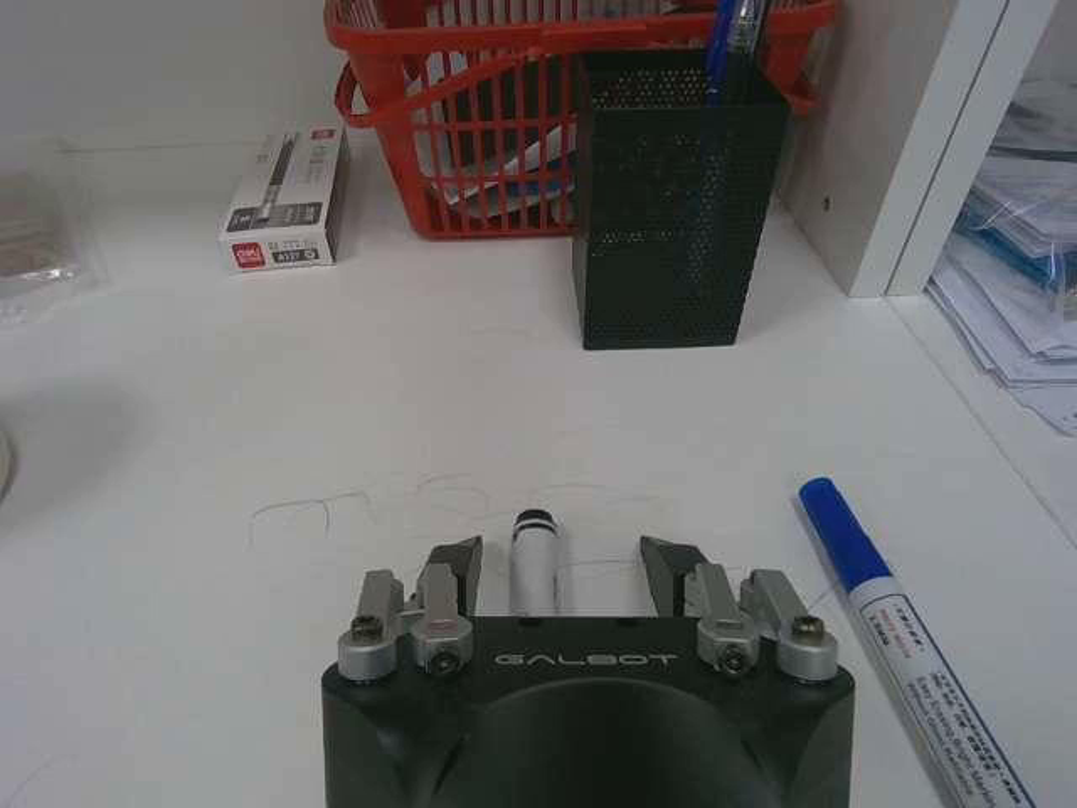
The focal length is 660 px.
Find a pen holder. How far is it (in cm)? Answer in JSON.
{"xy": [677, 192], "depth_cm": 25.4}
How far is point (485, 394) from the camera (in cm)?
28.9
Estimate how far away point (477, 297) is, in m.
0.342
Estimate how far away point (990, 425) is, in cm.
26.9
